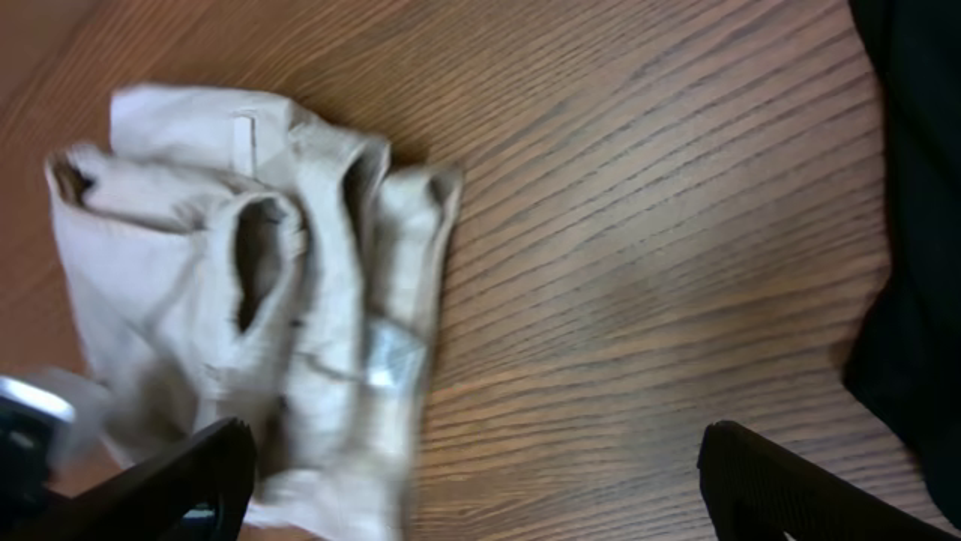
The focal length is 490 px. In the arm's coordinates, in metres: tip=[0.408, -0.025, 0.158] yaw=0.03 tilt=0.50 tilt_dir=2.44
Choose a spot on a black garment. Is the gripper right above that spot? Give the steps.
Black garment: at (903, 373)
Spot straight below the gripper: (601, 306)
Error right in the picture ≈ 0.120 m
Error up in the picture ≈ -0.017 m
Picture right, in the arm's axes = (cos(yaw), sin(yaw)) = (cos(0.03), sin(0.03)) = (1.000, 0.030)
Picture up, in the arm's axes = (-sin(yaw), cos(yaw)) = (-0.030, 1.000)
Move = error right × picture right + error up × picture up = 0.120 × (1.000, 0.030) + (-0.017) × (-0.030, 1.000) = (0.121, -0.013) m
Target = tip + move = (0.408, -0.025) + (0.121, -0.013) = (0.529, -0.038) m
Length of the move = √(0.121² + (-0.013)²) = 0.122 m
Lined up (within 0.02 m)? 0.122 ≥ 0.02, so no
